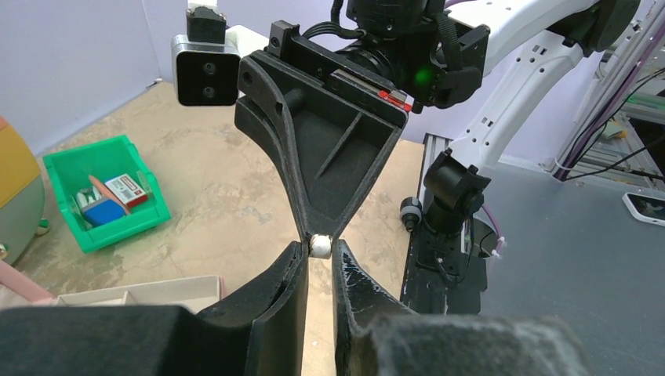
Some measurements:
In three-dimensional space, how far apart are the spot at pixel 165,269 and the spot at pixel 602,338 in inches? Reply in plain English.
Answer: 24.7 inches
depth check: the spot at pixel 238,161 vs the spot at pixel 89,271, which is farther
Reply in plain English.
Answer: The spot at pixel 238,161 lies farther out.
How long would a straight line from the spot at pixel 403,150 to the spot at pixel 519,106 be in inches? Reply in plain English.
Answer: Just about 13.6 inches.
what is distance of the spot at pixel 165,269 to the camera
[inches] Reply in plain English.
Answer: The depth is 19.0 inches.
